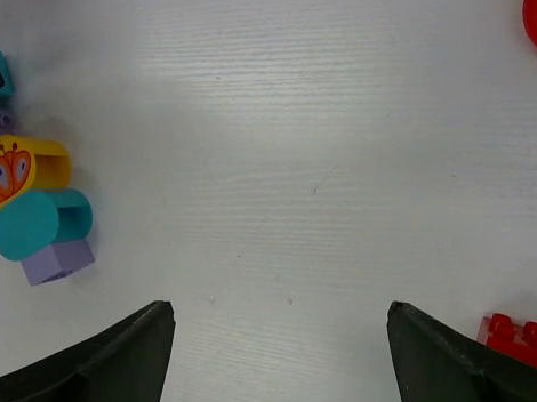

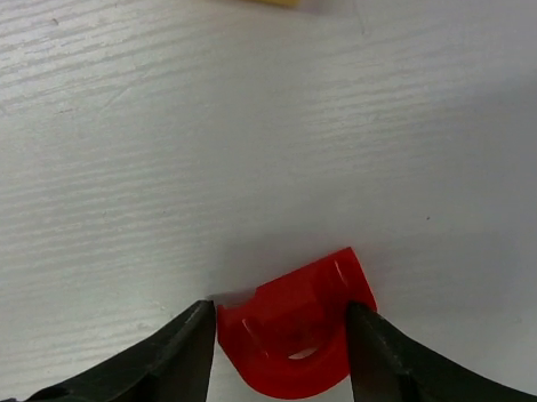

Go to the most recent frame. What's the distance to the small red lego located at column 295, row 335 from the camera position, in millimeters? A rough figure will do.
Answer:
144
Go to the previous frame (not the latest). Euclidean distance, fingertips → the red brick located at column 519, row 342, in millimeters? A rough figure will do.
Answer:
132
